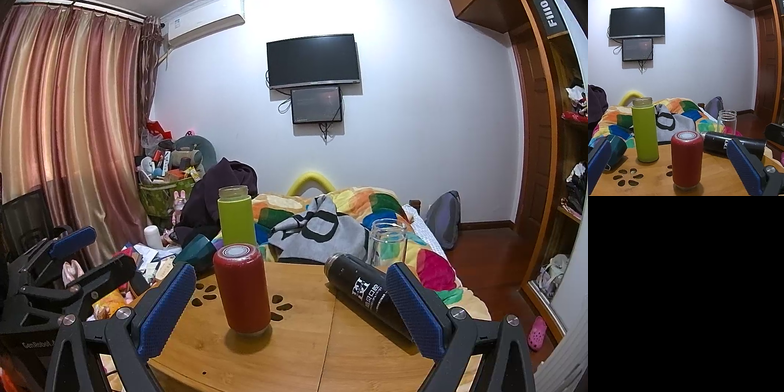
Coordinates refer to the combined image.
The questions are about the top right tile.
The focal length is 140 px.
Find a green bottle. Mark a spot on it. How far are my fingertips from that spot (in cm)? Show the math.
Where the fingertips would meet: at (669, 136), depth: about 13.1 cm
Green bottle: at (644, 129), depth: about 35.3 cm
Ahead = object depth - fingertip depth = 35.3 - 13.1 = 22.2 cm
Right of the fingertips: about -6.4 cm
Down from the fingertips: about 4.3 cm
Straight-line distance = sqrt(ahead^2 + right^2 + down^2) = sqrt(22.2^2 + (-6.4)^2 + 4.3^2) = 23.5 cm
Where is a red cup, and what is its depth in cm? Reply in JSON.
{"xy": [687, 160], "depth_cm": 23.1}
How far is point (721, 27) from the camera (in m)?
1.930
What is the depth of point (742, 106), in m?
2.382
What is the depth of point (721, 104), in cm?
195.5
